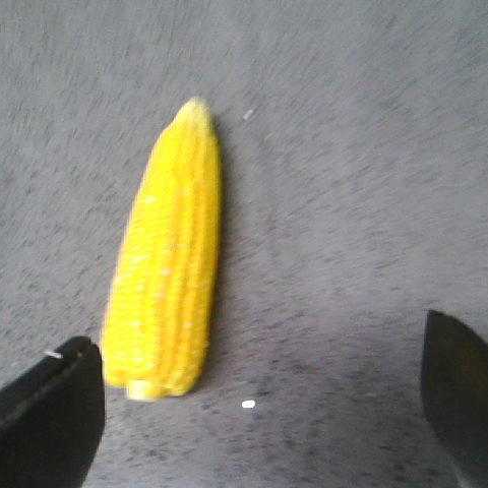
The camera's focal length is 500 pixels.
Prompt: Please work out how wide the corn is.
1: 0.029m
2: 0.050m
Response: 2

